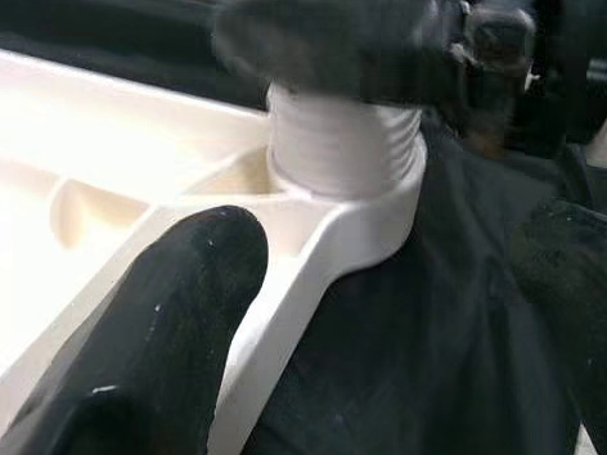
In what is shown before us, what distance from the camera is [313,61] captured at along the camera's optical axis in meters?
0.12

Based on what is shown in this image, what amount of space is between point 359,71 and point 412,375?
11.1 cm

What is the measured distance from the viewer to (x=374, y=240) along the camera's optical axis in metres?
0.20

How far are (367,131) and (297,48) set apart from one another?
57 millimetres

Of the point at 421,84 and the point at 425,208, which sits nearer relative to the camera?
the point at 421,84

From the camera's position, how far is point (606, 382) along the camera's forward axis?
0.226 feet

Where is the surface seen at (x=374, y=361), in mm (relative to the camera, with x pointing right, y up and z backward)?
(25, -46, -183)

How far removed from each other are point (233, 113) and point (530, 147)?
0.452ft

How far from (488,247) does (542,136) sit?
0.373ft

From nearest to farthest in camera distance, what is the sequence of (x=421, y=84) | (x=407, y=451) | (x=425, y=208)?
1. (x=421, y=84)
2. (x=407, y=451)
3. (x=425, y=208)

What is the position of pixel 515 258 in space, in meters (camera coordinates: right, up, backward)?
(0.039, -0.006, -0.095)

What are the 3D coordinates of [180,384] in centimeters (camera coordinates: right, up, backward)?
(-1.5, -1.9, -6.5)

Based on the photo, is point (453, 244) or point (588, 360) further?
point (453, 244)

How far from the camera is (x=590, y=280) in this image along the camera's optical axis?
71 mm

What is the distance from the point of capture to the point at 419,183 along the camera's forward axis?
0.20 m

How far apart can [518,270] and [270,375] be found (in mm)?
99

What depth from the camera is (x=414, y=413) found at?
0.17m

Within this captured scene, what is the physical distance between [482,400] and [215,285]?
4.96 inches

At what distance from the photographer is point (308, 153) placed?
0.18 metres

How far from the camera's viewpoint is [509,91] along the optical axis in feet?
0.33

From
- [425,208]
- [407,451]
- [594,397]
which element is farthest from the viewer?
[425,208]

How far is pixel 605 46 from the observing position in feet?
0.31

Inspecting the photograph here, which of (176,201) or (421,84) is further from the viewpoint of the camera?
(176,201)
